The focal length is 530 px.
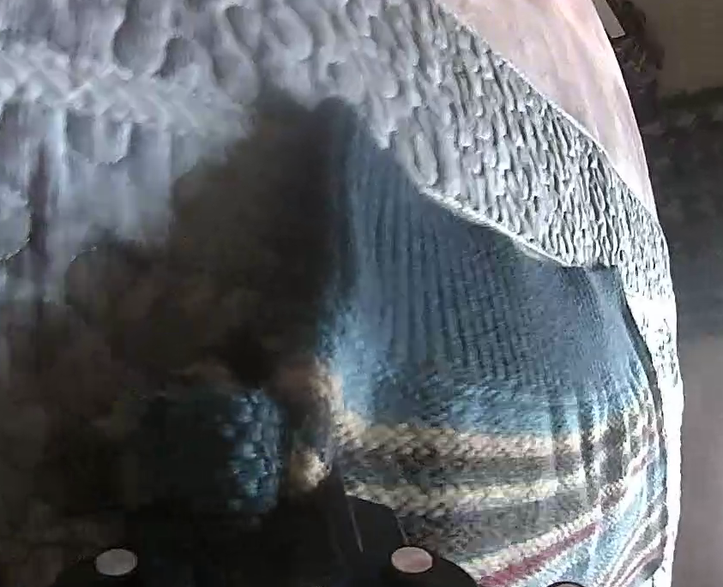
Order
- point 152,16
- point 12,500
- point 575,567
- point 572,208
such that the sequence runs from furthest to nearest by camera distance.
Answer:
point 572,208 > point 575,567 > point 152,16 > point 12,500

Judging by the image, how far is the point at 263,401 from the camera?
0.351 feet

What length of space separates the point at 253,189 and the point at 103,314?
0.062m

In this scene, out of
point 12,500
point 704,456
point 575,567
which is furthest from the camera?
point 704,456

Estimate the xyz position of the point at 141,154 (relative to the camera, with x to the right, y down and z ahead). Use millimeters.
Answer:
(-59, -39, 134)

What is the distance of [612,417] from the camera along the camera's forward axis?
0.984ft

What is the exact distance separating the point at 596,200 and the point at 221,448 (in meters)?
0.457

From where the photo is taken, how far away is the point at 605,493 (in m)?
0.278

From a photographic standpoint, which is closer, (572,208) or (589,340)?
(589,340)

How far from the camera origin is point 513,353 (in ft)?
0.731

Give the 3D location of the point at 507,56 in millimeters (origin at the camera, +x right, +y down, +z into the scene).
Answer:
(118, -181, 371)

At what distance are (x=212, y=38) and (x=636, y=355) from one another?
1.367 feet

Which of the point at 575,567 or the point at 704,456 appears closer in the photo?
the point at 575,567

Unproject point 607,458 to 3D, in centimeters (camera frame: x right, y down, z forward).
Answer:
(15.2, 9.4, 28.4)

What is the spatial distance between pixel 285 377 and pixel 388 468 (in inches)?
1.90

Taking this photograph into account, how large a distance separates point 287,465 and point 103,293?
0.063 meters

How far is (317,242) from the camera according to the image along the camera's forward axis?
0.165 metres

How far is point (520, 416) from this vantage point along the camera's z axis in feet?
0.689

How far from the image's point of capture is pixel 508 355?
0.720ft

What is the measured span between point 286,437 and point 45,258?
0.073m

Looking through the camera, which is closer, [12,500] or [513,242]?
[12,500]

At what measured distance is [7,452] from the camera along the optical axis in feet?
0.315

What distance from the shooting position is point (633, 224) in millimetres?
579
